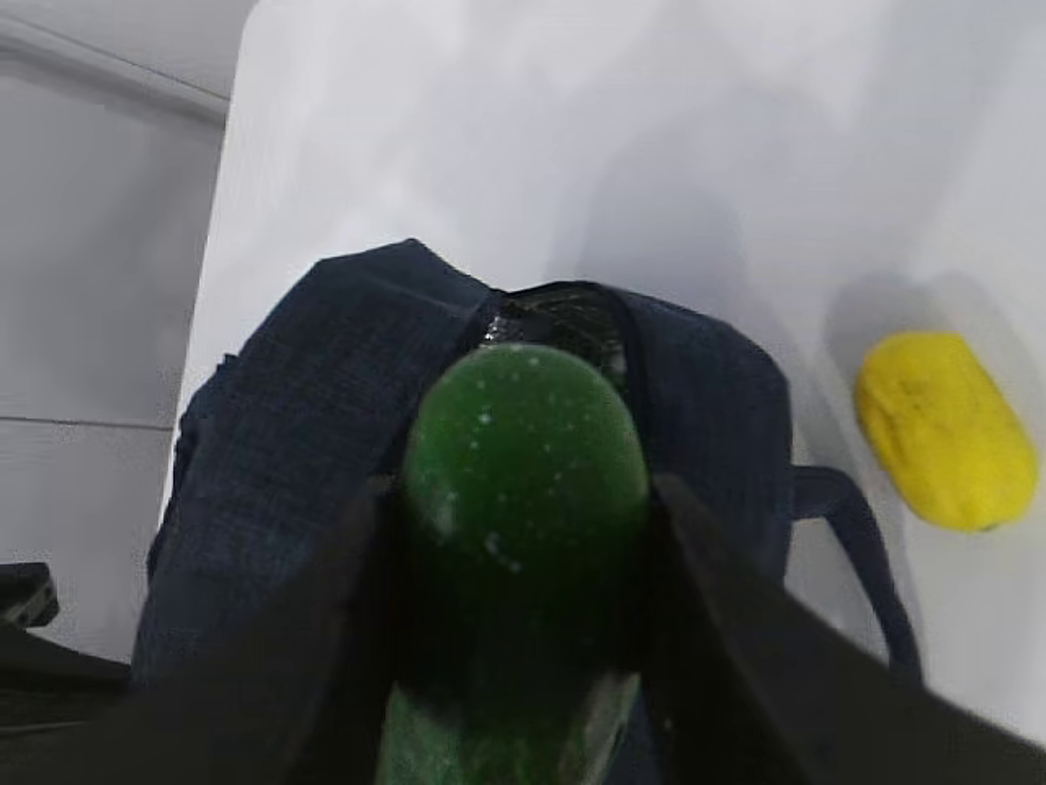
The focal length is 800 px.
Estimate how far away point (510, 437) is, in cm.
10.2
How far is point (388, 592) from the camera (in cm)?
10.0
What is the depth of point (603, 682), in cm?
10.4
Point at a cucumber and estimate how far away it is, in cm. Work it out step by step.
Location: (525, 494)
Edges: (405, 560), (636, 578)
Span in the image = √((636 − 405)² + (578 − 560)²) = 232 px
Actual span ≈ 3.0 cm
Distance from the camera = focal length × actual span / span in the image = 800 × 3.0 / 232 = 10.3 cm
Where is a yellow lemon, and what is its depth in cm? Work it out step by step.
Location: (945, 434)
Edges: (886, 341), (1002, 523)
Span in the image = √((1002 − 886)² + (523 − 341)²) = 216 px
Actual span ≈ 6.8 cm
Distance from the camera = focal length × actual span / span in the image = 800 × 6.8 / 216 = 25.2 cm
